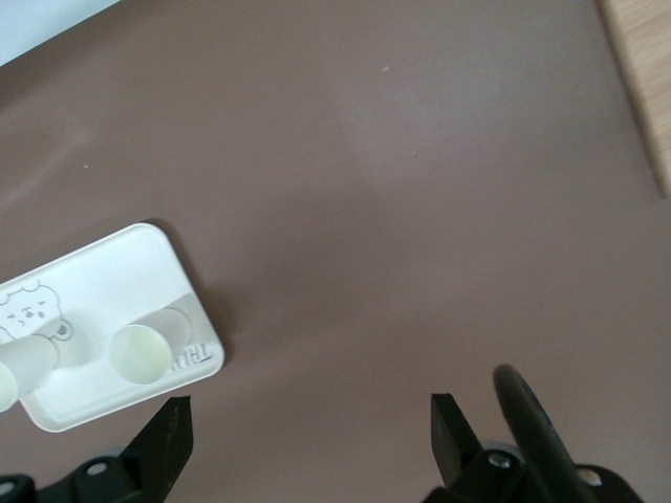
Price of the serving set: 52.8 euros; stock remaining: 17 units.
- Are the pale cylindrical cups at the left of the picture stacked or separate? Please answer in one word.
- Separate
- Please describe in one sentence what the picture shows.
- The picture shows a white tray with a cartoon drawing and two pale cups on it, resting on a plain brown surface, with black gripper parts visible along the bottom edge.
- what depth is pixel (175,155) at
Use a full sentence.
- The depth of pixel (175,155) is 493 mm.
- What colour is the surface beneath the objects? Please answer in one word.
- Brown
- Estimate how far from the lens the tray at (105,271) is. Use a full sentence.
- Along the camera's viewing axis, the tray at (105,271) is 527 mm out.
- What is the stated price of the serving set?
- The stated price of the serving set is 52.8 euros.
- how far away is pixel (470,20) from the camera in this shot
Use a full sentence.
- The distance from the camera to pixel (470,20) is 440 mm.
